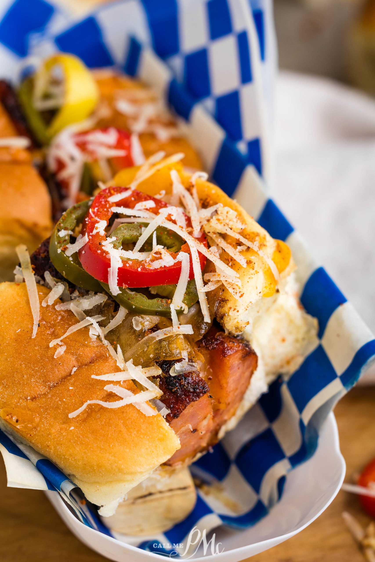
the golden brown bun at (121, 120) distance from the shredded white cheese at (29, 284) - 89 millimetres
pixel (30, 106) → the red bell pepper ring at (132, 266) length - 103 millimetres
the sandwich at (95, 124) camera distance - 239 millimetres
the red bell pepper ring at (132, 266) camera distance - 157 millimetres
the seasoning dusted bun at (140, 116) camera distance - 240 millimetres
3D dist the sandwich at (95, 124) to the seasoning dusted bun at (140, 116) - 15 millimetres
